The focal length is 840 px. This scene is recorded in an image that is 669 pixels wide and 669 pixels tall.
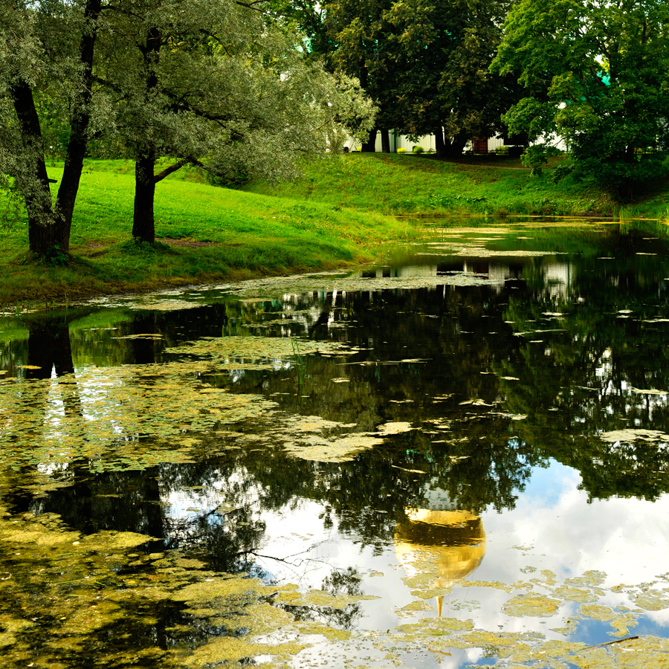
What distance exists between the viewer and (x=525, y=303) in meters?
17.7

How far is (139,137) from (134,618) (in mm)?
16455

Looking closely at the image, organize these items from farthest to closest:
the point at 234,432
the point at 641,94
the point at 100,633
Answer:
the point at 641,94 → the point at 234,432 → the point at 100,633

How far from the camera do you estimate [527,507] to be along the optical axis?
6.56 m

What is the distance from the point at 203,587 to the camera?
16.7 feet

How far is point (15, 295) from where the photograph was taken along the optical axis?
58.4 feet

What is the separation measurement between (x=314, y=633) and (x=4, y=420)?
216 inches

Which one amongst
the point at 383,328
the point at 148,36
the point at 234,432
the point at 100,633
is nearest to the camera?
the point at 100,633

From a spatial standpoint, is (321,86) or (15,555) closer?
(15,555)

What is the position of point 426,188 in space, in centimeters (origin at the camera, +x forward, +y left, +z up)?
(5862, -644, 1024)

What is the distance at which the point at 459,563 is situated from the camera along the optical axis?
5.48 m

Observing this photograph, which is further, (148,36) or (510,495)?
(148,36)

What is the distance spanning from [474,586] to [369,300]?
13576 millimetres

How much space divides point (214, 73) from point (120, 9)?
2.74 m

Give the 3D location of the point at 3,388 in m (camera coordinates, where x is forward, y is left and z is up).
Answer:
(10.32, 4.09, -0.67)

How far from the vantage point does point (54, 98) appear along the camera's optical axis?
1828 centimetres

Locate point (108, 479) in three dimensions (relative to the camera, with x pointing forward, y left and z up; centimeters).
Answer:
(712, 193, -123)

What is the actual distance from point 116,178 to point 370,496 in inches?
1558

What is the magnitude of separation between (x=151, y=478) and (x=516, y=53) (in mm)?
52981

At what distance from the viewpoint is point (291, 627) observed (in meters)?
4.62

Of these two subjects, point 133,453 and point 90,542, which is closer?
point 90,542

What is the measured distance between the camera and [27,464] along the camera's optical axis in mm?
7477

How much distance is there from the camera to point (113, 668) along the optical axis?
4.20 meters
